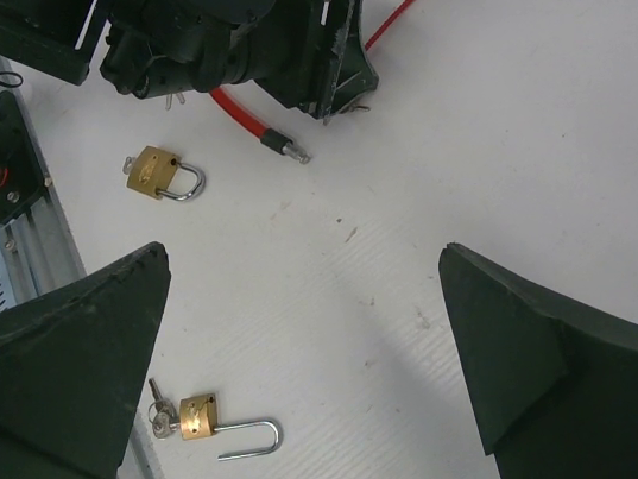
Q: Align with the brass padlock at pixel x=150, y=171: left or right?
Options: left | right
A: left
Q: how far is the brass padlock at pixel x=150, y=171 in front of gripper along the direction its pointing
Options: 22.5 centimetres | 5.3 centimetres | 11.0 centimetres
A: 22.5 centimetres
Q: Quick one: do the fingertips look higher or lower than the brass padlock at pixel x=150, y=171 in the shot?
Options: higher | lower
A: lower
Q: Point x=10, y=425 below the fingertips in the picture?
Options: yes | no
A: yes
